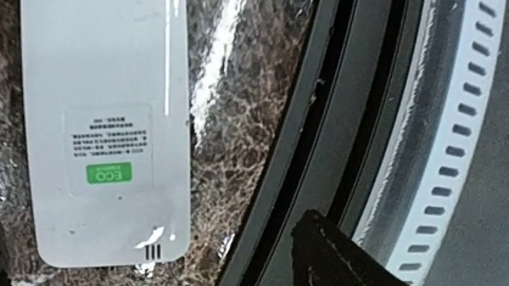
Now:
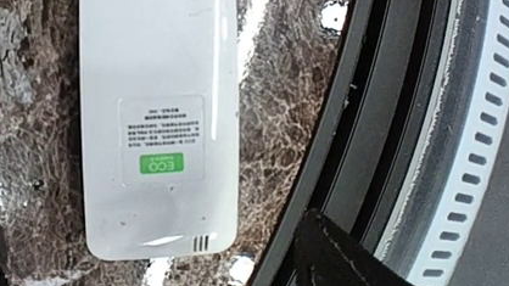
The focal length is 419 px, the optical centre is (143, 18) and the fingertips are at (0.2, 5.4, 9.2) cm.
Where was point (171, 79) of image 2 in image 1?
[117, 88]
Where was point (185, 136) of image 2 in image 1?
[132, 146]
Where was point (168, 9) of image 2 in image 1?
[113, 14]
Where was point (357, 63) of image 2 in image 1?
[324, 58]
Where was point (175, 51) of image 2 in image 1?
[121, 58]
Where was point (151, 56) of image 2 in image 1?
[94, 63]
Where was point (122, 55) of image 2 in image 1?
[65, 63]
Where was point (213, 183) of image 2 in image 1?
[163, 191]
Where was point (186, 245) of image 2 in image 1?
[138, 253]
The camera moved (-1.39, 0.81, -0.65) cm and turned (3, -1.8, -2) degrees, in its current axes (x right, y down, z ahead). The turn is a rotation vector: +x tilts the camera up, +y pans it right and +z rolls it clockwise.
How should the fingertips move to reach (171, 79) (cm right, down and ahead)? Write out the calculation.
In image 1: (117, 88)
Lens distortion: small
Without the rotation = (117, 88) rotated by (-3, 1.8, 2) degrees = (127, 110)
Parallax in x = 127 - 171 = -44 px
Pixels from centre = 127 - 143 = -16 px
Depth = (focal length * move right - pixels from centre * move ahead) / parallax = (419 * (-1.39) - (-16) * (-0.65)) / (-44) = (-582.41 - 10.4) / (-44) = -592.81 / (-44) = 13.5 cm
Right of the camera = (x - centre x) * depth / focal length = (171 - 143) * 13.5 / 419 = 0.9 cm
Down from the camera = (y - centre y) * depth / focal length = (79 - 18) * 13.5 / 419 = 2.0 cm
Offset = (right, down, depth) - fingertips = (0.9, 2.0, 13.5) - (0.2, 5.4, 9.2) = (0.7, -3.4, 4.3) cm
Between the fingers? no
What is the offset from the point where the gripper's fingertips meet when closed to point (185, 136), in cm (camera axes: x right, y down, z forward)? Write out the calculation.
In image 1: (132, 146)
Lens distortion: small
Without the rotation = (132, 146) rotated by (-3, 1.8, 2) degrees = (140, 170)
Parallax in x = 140 - 185 = -45 px
Pixels from centre = 140 - 143 = -3 px
Depth = (focal length * move right - pixels from centre * move ahead) / parallax = (419 * (-1.39) - (-3) * (-0.65)) / (-45) = (-582.41 - 1.95) / (-45) = -584.36 / (-45) = 13.0 cm
Right of the camera ~ 1.4 cm
Down from the camera ~ 3.8 cm
Offset = (right, down, depth) - fingertips = (1.4, 3.8, 13.0) - (0.2, 5.4, 9.2) = (1.2, -1.6, 3.8) cm
Between the fingers? no
